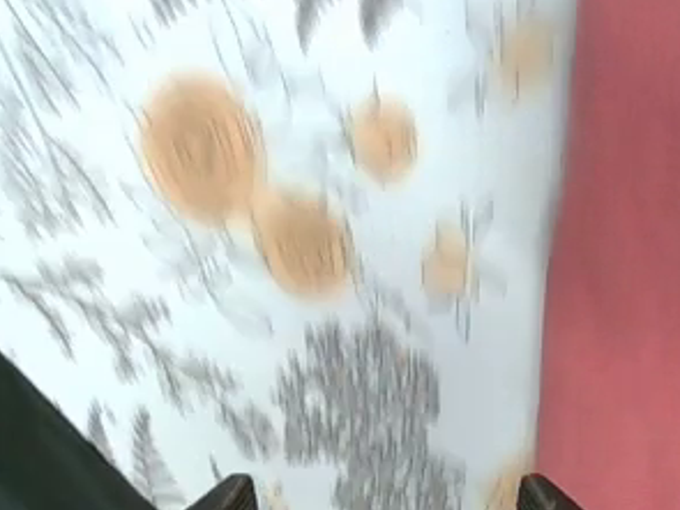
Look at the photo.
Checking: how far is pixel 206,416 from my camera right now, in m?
0.293 meters or so.
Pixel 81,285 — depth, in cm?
30.1 centimeters from the camera.
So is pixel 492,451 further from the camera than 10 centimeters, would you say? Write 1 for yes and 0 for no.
1
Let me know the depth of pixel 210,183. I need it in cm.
Depth: 27.1 centimeters.
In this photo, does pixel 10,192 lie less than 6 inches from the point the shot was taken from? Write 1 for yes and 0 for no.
0
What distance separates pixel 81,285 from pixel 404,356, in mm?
Best guess: 113 millimeters.
